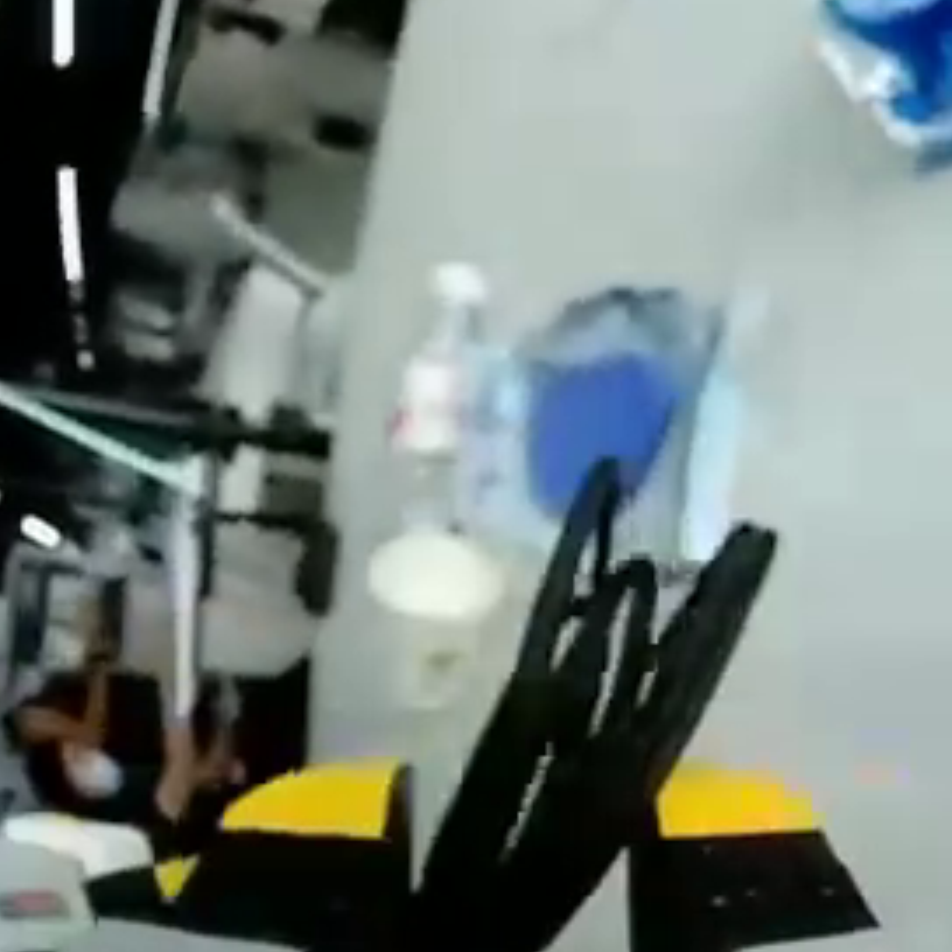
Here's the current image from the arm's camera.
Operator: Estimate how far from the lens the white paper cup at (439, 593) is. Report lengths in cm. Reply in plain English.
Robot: Maybe 37 cm.
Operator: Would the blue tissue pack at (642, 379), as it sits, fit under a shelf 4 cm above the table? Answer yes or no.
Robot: Yes.
